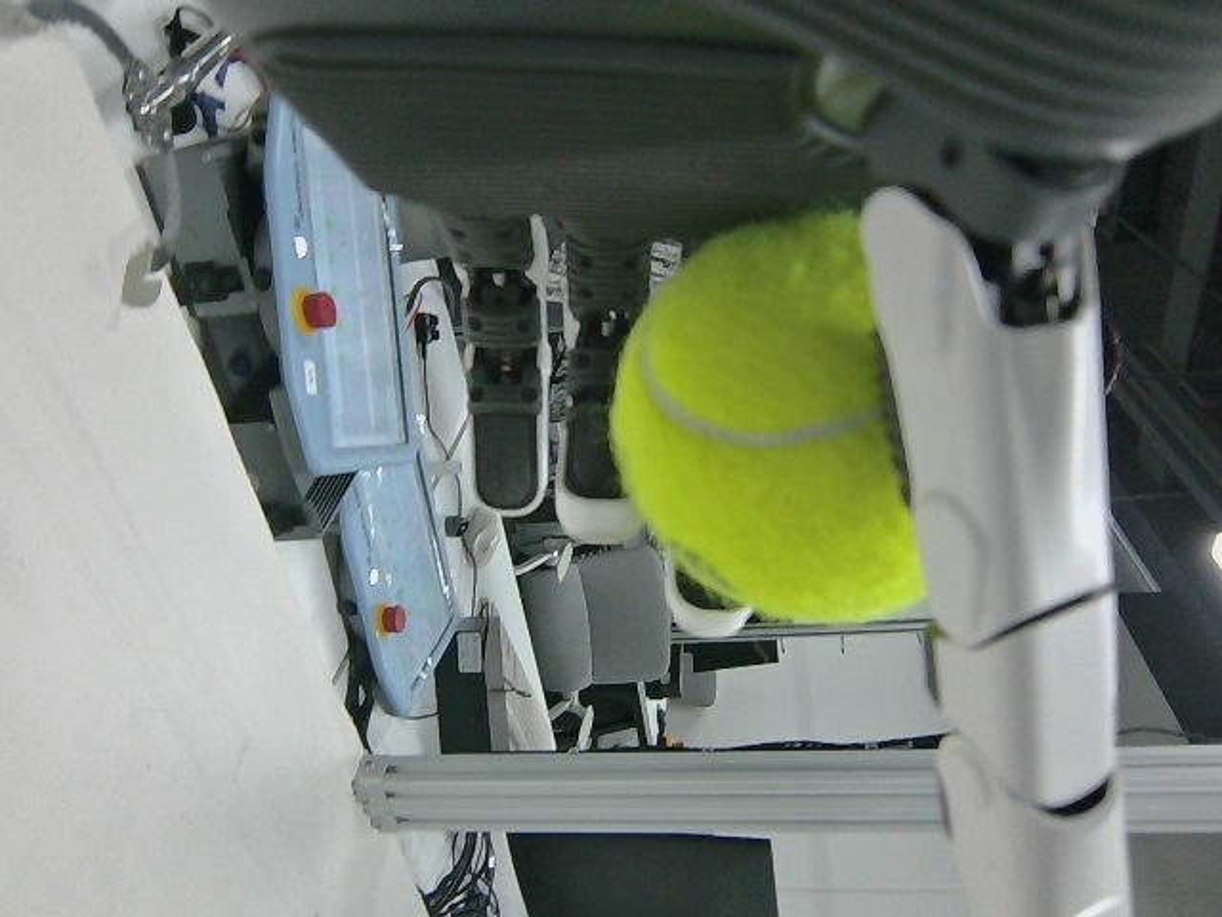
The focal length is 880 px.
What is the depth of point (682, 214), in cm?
9.9
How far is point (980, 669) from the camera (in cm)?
8.2
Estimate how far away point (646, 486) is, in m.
0.11
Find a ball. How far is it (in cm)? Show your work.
Position in the image: (749, 425)
Edge pixels: (718, 237), (786, 617)
Size in the image = √((786 - 718)² + (617 - 237)²) = 386 px
True size ≈ 4.7 cm
Depth = focal length · true size / size in the image = 880 · 4.7 / 386 = 10.7 cm
